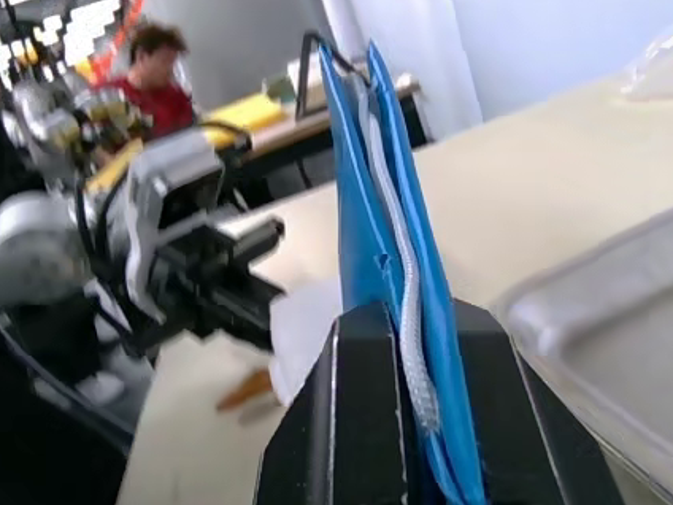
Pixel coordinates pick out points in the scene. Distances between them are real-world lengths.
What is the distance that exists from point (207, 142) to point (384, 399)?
0.277 metres

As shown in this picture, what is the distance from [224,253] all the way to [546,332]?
0.551ft

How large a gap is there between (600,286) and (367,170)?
0.778 feet

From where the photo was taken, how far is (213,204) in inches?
13.24

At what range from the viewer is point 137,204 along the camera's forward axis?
1.042 ft

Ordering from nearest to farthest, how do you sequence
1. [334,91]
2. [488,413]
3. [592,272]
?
1. [488,413]
2. [334,91]
3. [592,272]

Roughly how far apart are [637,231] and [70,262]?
0.320m

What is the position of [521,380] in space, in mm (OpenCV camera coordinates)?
(20, 14, 67)

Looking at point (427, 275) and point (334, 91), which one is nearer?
point (427, 275)

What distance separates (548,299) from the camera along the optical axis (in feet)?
0.984

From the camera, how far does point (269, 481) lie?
6.0 cm

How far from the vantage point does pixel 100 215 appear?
14.31 inches

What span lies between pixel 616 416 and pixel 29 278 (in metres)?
0.331

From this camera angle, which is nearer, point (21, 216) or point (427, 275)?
point (427, 275)

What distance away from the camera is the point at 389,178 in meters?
0.098

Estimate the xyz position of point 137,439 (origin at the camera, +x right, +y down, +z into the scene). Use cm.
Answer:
(-10.7, 10.0, 33.0)

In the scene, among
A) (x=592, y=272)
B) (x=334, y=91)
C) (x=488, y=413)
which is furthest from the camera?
(x=592, y=272)

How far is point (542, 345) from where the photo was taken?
0.272 m

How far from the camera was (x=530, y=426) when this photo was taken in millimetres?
62

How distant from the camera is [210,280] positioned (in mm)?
328

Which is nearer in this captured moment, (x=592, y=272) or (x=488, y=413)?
(x=488, y=413)

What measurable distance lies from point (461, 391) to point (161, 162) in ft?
0.884

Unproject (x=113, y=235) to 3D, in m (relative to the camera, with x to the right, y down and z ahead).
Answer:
(-0.128, -0.010, 0.360)
